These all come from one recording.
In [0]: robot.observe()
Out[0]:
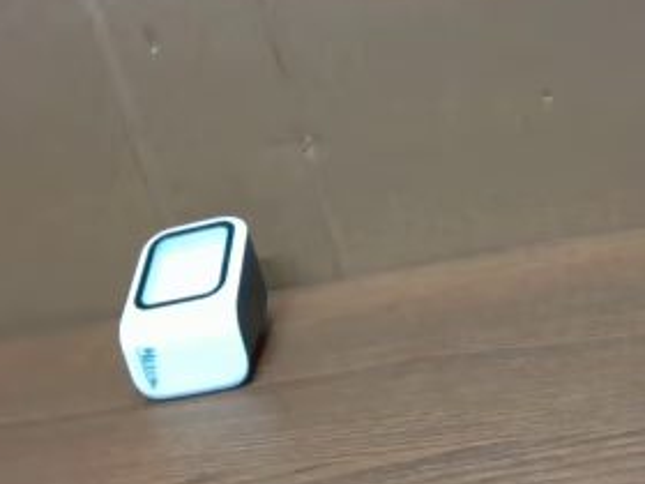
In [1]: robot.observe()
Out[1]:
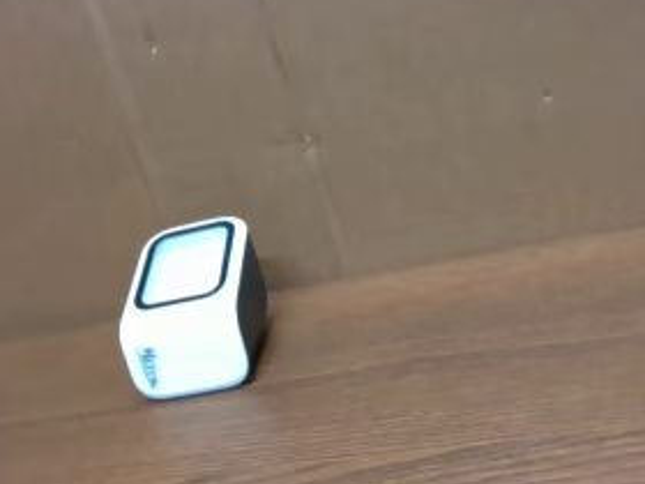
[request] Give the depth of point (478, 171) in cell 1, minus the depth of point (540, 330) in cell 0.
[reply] 11.8 cm.
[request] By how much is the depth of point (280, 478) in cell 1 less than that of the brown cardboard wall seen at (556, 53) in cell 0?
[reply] 13.9 cm.
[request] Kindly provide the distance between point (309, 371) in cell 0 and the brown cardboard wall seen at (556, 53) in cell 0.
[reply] 29.5 cm.
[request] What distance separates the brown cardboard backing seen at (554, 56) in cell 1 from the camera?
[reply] 55.7 cm.
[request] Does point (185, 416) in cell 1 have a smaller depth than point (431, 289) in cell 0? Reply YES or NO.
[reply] YES.
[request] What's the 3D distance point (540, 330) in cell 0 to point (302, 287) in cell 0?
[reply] 24.0 cm.
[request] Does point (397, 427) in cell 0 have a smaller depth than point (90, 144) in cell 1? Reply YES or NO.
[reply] YES.
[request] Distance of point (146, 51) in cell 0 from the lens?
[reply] 62.9 cm.
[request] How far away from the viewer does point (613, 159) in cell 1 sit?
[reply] 57.5 cm.
